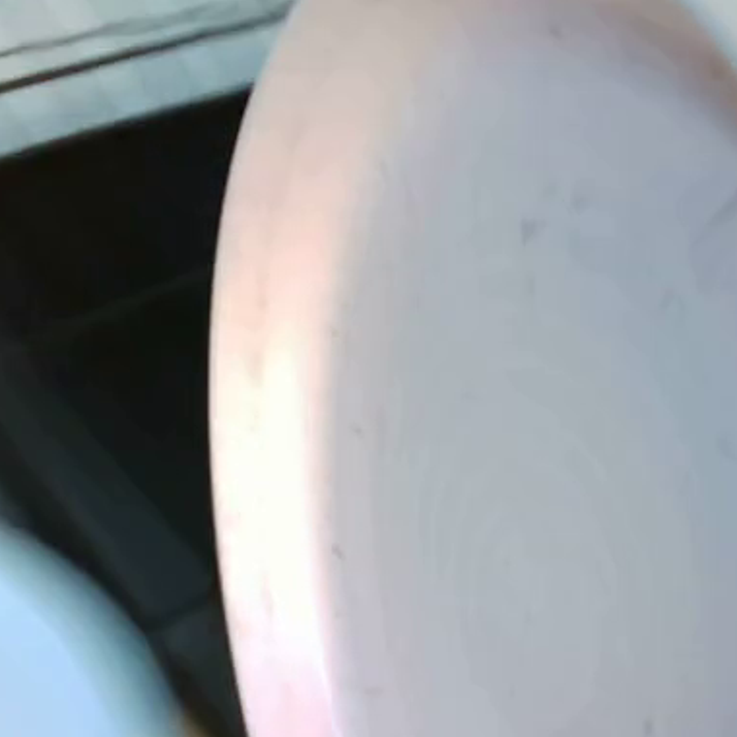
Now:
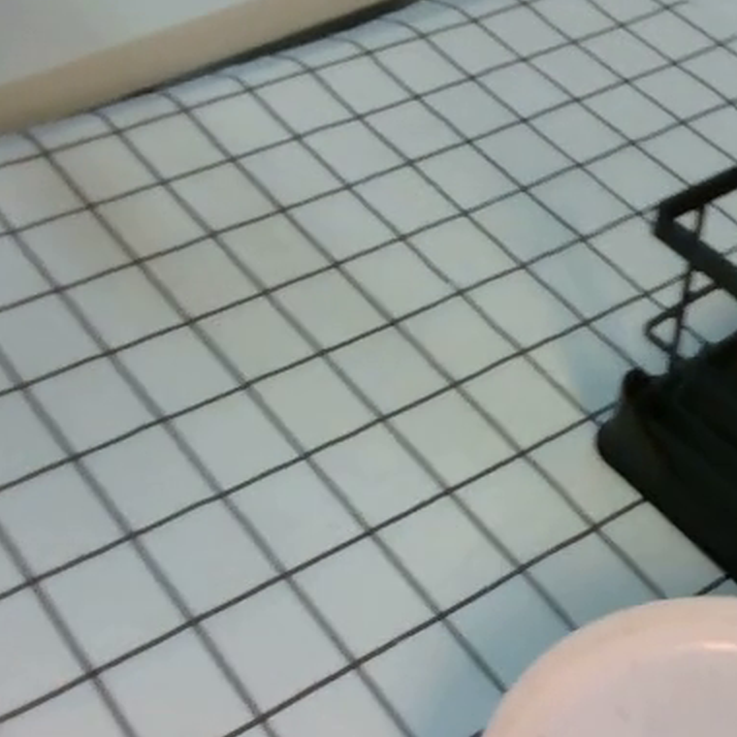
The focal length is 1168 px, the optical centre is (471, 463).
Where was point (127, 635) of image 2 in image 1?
out of view
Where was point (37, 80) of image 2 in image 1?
out of view
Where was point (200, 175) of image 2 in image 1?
out of view
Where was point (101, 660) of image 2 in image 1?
out of view
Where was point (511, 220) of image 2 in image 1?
out of view
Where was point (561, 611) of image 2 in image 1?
out of view
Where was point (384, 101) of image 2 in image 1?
out of view
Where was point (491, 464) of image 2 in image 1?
out of view
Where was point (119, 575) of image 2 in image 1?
out of view
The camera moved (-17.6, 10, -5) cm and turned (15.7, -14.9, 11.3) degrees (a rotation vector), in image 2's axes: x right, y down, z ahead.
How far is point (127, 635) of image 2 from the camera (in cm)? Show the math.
In image 1: out of view, so can't triangulate
Depth by eye: about 40.8 cm
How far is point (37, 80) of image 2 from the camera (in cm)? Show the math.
In image 1: out of view, so can't triangulate
Depth by eye: about 59.3 cm
